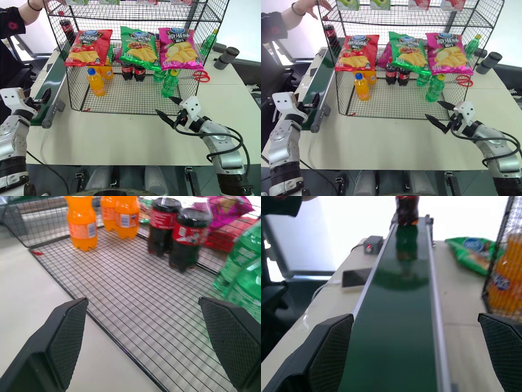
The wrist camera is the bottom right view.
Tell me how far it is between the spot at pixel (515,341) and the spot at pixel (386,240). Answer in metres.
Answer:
0.374m.
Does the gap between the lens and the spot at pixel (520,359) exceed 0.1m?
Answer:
Nope.
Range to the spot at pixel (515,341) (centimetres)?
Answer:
6.9cm.
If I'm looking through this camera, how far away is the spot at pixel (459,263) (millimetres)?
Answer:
467mm.
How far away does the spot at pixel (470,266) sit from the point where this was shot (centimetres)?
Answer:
41.6cm.
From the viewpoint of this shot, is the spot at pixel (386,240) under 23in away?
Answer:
Yep.
